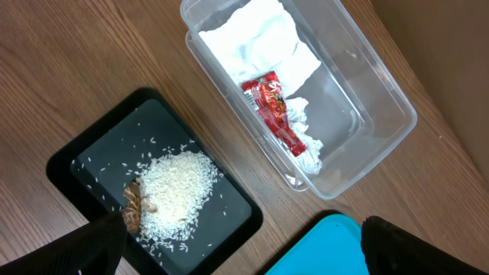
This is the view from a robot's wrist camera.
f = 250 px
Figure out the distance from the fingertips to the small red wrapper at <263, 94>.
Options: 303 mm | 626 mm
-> 303 mm
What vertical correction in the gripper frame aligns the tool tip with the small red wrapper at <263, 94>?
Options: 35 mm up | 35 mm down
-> 35 mm down
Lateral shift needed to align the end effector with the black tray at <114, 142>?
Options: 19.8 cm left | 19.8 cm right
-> 19.8 cm left
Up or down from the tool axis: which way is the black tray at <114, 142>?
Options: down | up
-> down
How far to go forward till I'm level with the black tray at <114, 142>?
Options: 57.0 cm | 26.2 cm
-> 26.2 cm
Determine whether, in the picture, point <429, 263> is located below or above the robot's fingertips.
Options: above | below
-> below
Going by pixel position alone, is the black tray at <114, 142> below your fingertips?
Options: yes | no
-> no
